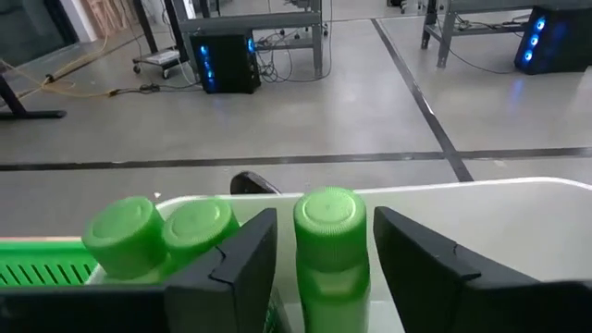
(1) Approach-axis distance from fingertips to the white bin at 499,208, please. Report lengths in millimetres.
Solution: 16 mm.
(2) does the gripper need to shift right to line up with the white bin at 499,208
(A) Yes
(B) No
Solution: (A)
